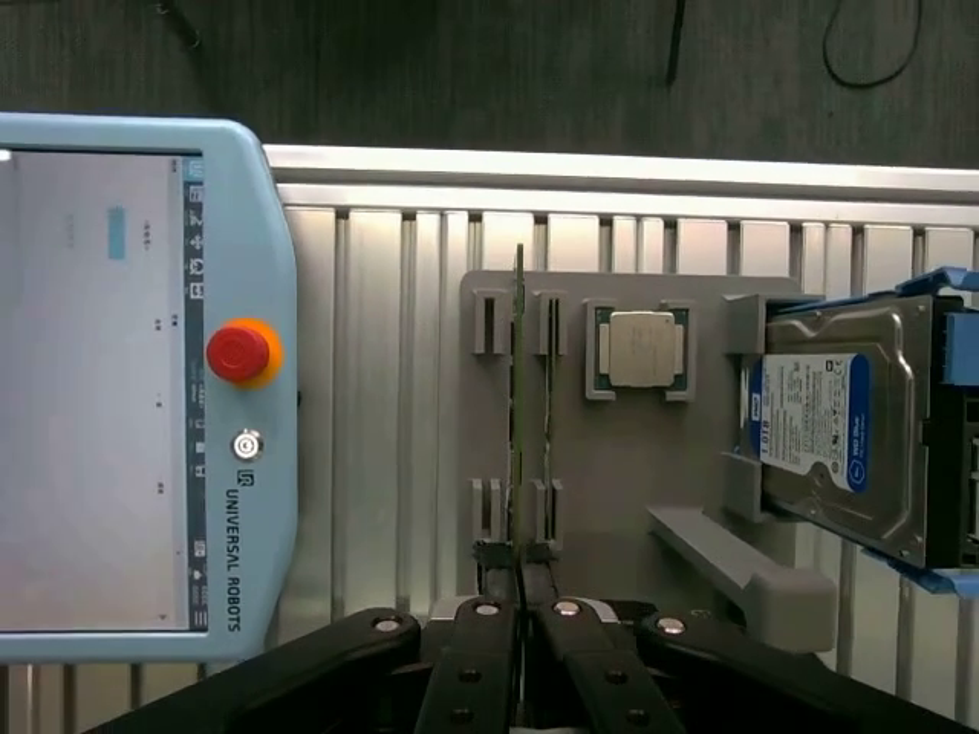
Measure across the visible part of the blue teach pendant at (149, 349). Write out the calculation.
Actual size ≈ 29.3 cm
Opposite edges: (149, 118), (149, 661)
Size in pixels = 661 − 118 = 543 px
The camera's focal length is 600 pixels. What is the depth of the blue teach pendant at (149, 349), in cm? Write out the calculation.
Depth = focal length × actual size / size in pixels = 600 × 29.3 / 543 = 32.4 cm
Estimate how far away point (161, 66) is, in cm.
117.7
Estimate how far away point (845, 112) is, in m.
1.249
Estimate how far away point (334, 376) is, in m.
0.363
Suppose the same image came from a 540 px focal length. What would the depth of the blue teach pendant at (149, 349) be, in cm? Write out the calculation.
Depth = focal length × actual size / size in pixels = 540 × 29.3 / 543 = 29.1 cm
